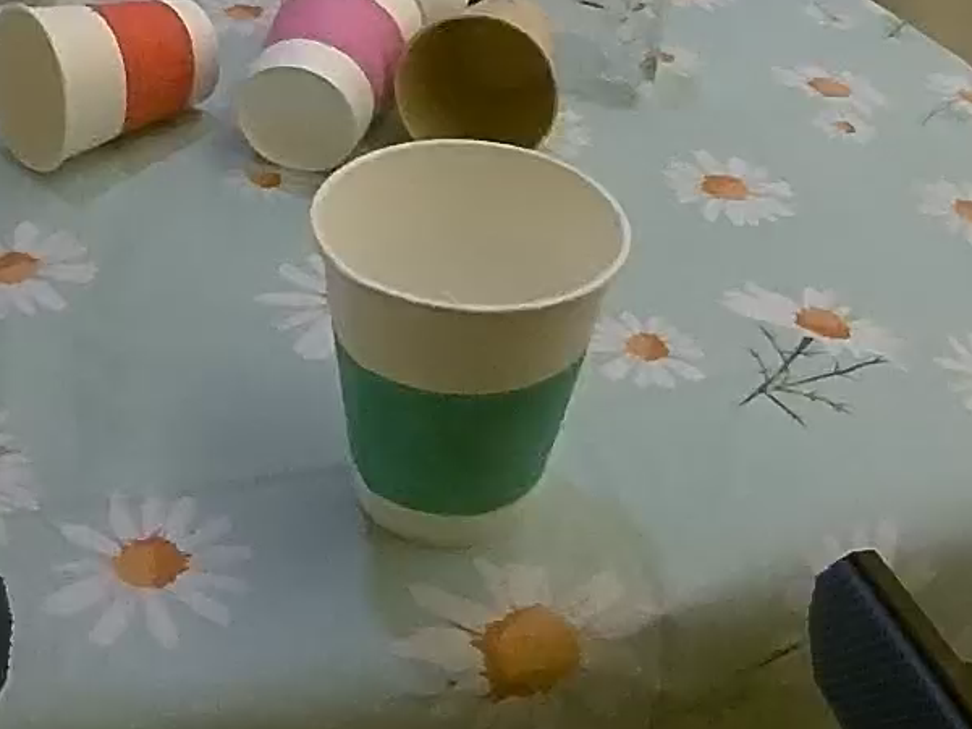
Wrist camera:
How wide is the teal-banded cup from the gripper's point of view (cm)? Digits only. 6.1
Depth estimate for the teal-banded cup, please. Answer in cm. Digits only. 26.5
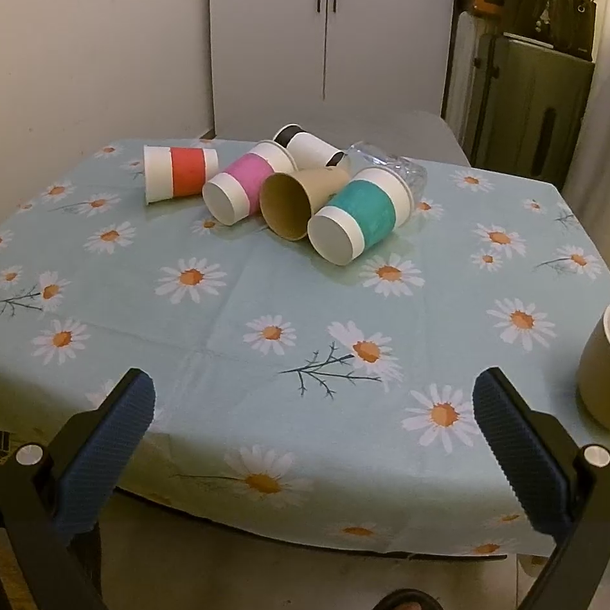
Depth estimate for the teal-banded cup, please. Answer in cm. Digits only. 35.9
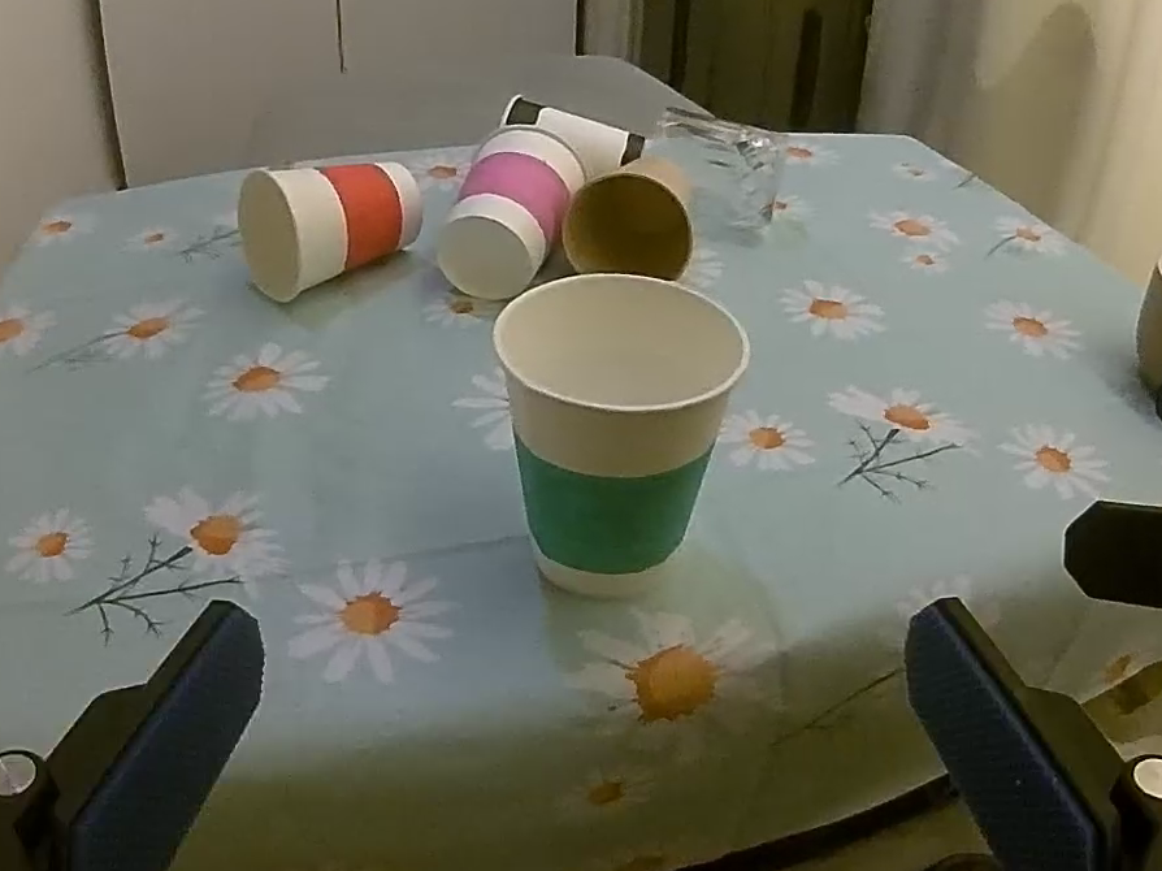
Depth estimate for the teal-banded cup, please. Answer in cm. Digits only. 26.7
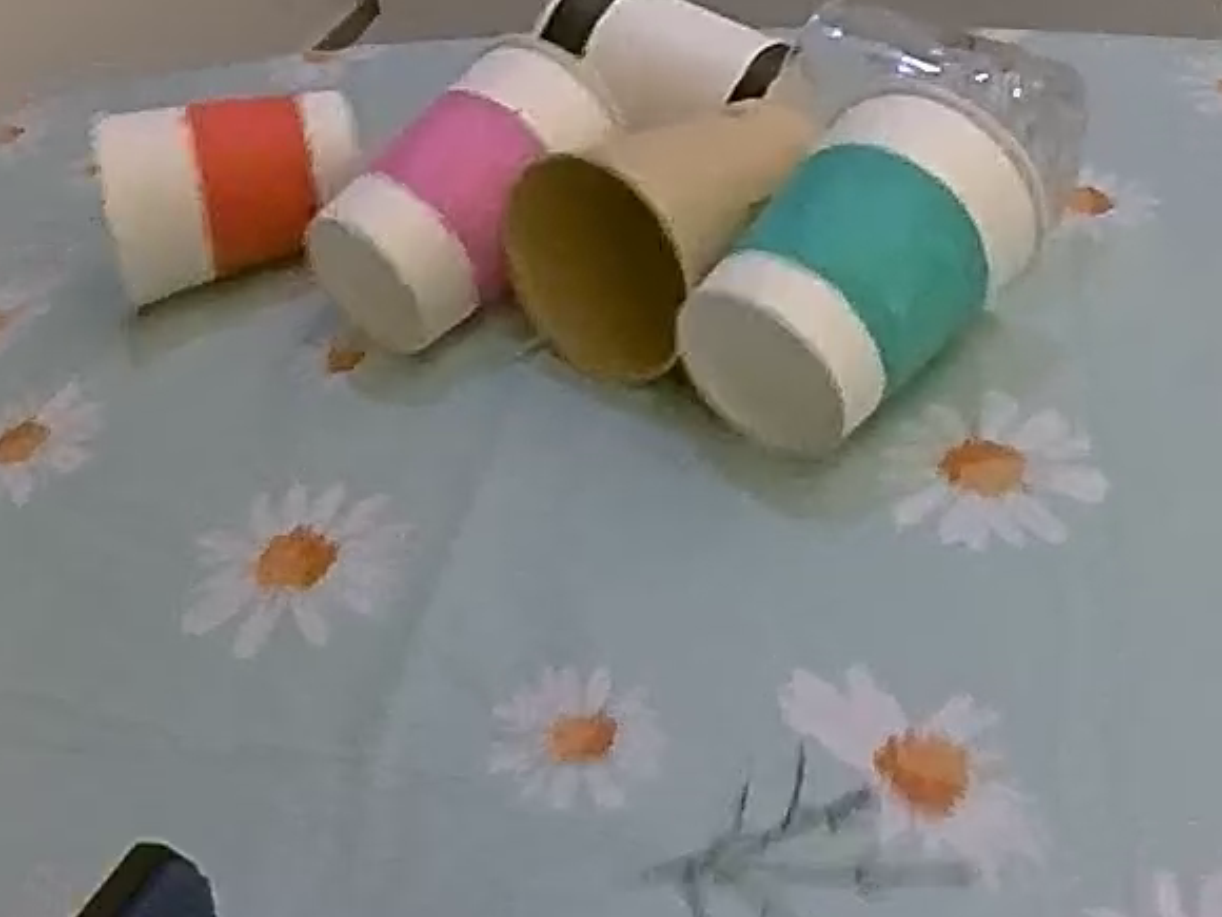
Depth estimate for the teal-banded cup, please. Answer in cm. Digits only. 32.8
